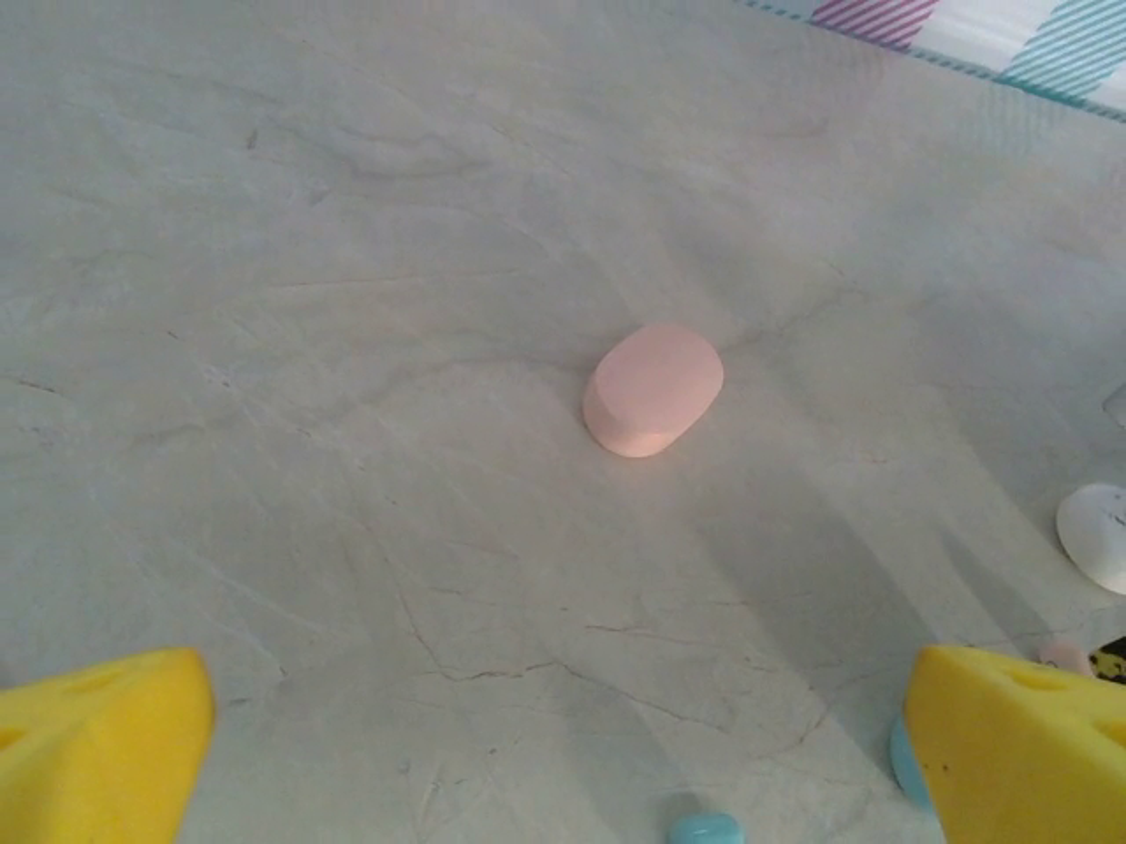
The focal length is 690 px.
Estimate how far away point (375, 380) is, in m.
0.256
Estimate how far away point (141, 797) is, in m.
0.081
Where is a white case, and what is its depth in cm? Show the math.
Pixel: (1100, 537)
Opposite edges: (1090, 484), (1090, 579)
Apparent span = 579 - 484 = 95 px
True span: about 4.1 cm
Distance from the camera = focal length * true span / apparent span = 690 * 4.1 / 95 = 29.8 cm
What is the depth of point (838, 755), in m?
0.229
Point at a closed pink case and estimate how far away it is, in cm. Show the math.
Pixel: (651, 389)
Opposite edges: (610, 349), (688, 428)
Apparent span = sqrt((688 - 610)^2 + (428 - 349)^2) = 111 px
True span: about 4.1 cm
Distance from the camera = focal length * true span / apparent span = 690 * 4.1 / 111 = 25.5 cm
